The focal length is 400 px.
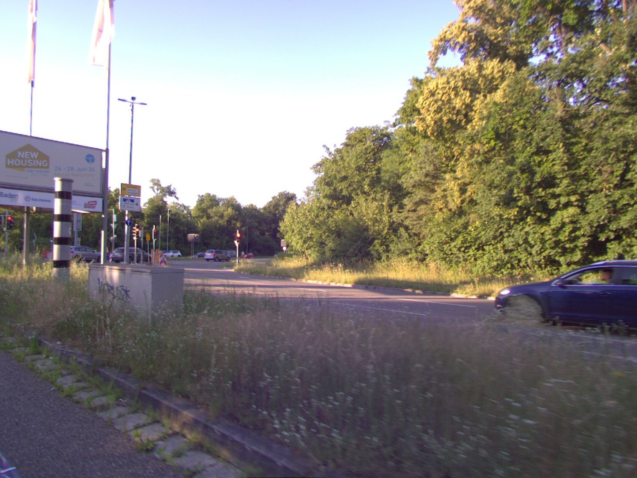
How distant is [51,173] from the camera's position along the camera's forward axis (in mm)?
11753

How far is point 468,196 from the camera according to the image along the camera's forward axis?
23.7m

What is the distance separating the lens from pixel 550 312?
8.95 m

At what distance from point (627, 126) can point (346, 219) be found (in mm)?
16927

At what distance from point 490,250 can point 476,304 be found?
943 centimetres

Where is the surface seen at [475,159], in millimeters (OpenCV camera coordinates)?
(9498, -4699, 24813)

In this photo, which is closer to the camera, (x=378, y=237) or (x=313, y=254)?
(x=378, y=237)

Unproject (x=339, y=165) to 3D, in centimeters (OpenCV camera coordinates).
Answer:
(192, -651, 3616)

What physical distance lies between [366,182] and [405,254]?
28.1 feet

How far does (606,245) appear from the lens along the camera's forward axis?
21682 millimetres

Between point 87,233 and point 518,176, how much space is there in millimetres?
77338

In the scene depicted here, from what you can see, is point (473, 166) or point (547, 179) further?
point (473, 166)

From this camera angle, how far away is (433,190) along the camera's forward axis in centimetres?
2902

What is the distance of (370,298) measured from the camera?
14.4m

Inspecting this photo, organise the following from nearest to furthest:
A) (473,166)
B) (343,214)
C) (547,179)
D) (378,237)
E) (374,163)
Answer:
(547,179) < (473,166) < (378,237) < (343,214) < (374,163)

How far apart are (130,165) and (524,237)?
3072 centimetres

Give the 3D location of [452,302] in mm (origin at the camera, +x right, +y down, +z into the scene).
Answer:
(4435, 2066, 13574)

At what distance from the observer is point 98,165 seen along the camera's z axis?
12.8m

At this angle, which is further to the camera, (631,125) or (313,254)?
(313,254)

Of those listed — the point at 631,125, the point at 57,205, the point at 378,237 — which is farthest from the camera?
the point at 378,237

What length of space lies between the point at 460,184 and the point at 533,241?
6063 millimetres

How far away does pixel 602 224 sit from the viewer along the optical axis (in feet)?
58.2

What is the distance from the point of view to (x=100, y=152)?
12897 mm
